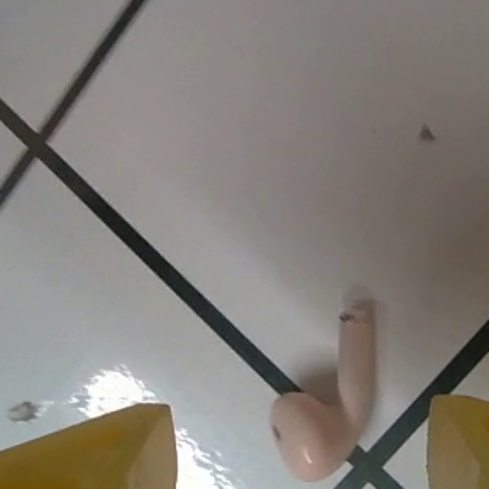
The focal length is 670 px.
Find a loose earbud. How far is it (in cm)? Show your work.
Location: (322, 422)
Edge pixels: (286, 466), (377, 334)
Apparent size = sqrt((377 - 286)^2 + (466 - 334)^2) = 160 px
True size: about 3.2 cm
Distance = focal length * true size / apparent size = 670 * 3.2 / 160 = 13.4 cm
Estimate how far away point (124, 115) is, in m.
0.146
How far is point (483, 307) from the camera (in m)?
0.123
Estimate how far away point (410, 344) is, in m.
0.127
